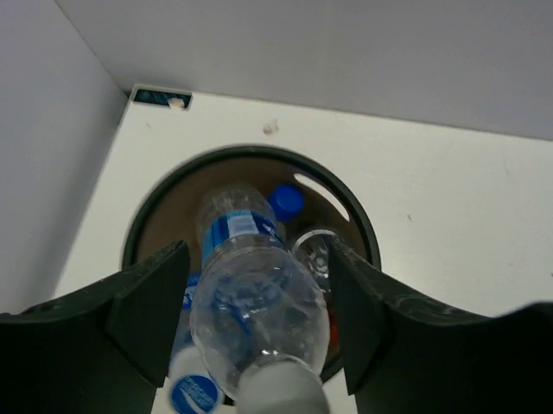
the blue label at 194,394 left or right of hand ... left
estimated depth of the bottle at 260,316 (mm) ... 140
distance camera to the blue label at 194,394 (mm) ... 201
